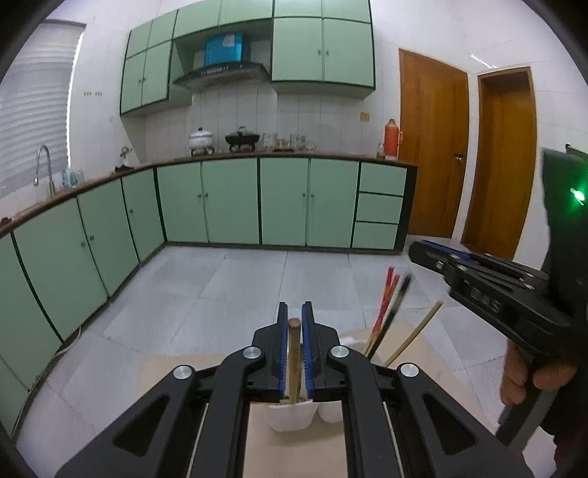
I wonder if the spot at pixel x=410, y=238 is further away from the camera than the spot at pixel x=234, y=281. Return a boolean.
true
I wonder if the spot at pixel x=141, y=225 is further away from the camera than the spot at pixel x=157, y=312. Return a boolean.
true
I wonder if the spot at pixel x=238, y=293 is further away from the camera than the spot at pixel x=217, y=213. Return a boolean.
false
